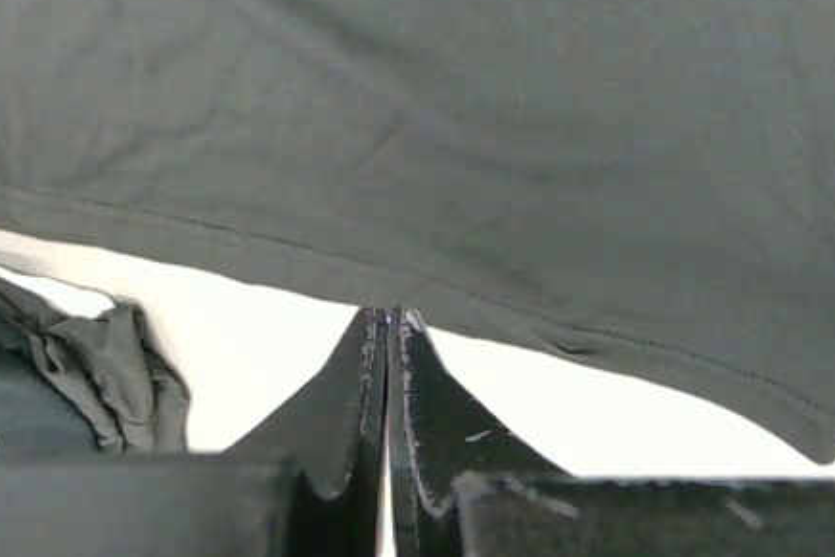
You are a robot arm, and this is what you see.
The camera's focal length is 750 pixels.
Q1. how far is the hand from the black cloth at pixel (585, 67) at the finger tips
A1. It's 10.1 centimetres.

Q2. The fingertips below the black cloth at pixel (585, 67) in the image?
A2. Yes.

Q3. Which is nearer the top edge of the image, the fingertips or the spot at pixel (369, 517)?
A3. The fingertips are nearer the top of the image than the spot at pixel (369, 517).

